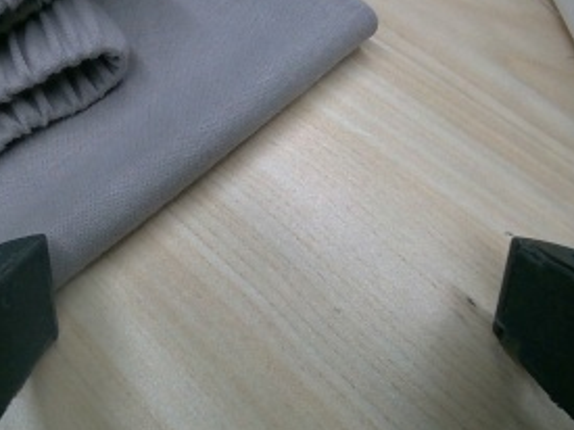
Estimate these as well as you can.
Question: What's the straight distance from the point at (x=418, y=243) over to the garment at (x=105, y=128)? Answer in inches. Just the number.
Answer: 3.2

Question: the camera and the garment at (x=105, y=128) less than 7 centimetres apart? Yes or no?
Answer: no

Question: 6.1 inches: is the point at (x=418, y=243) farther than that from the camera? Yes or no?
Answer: no

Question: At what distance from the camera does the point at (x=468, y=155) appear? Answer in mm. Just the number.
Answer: 122

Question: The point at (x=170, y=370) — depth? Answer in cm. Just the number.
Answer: 8.9

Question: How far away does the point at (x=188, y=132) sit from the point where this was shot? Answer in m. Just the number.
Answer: 0.109

